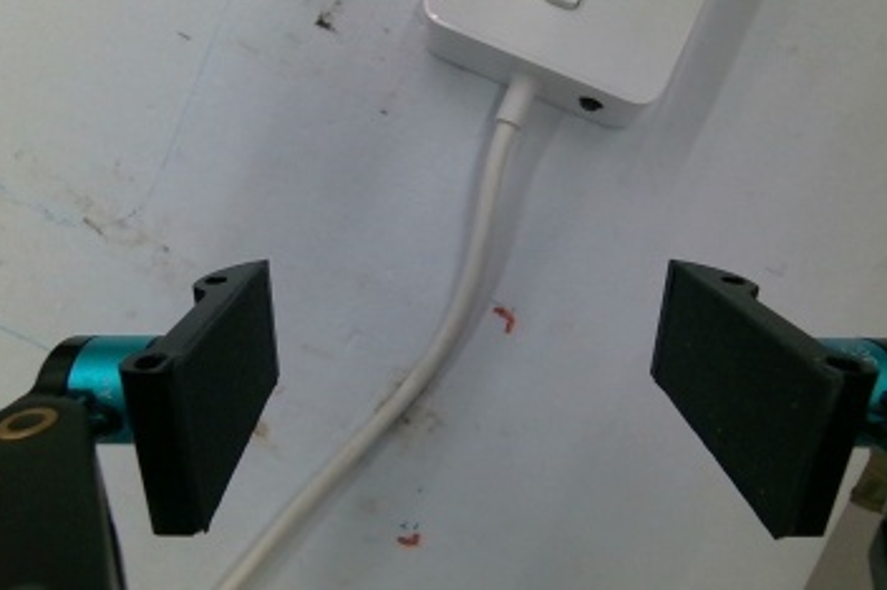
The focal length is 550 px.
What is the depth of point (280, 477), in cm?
22.5
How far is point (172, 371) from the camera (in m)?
0.070
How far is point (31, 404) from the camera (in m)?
0.069
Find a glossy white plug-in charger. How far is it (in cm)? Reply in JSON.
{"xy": [593, 39], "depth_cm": 18.0}
